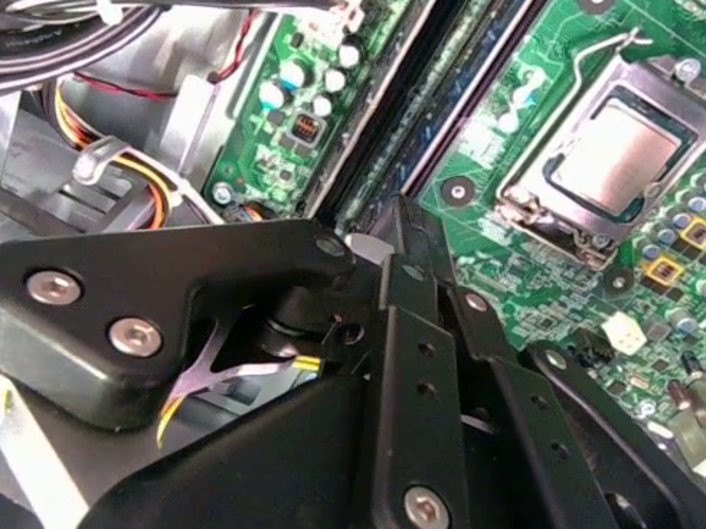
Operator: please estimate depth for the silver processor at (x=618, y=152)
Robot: approx. 18.9 cm
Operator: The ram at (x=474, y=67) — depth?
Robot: approx. 18.0 cm
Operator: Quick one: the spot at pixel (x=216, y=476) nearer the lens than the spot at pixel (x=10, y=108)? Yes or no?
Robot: yes
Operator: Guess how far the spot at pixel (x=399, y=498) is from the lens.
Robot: approx. 6.4 cm
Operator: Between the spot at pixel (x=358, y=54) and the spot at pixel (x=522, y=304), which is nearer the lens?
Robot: the spot at pixel (x=358, y=54)
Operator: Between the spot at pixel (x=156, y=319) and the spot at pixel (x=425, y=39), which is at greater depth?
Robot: the spot at pixel (x=425, y=39)
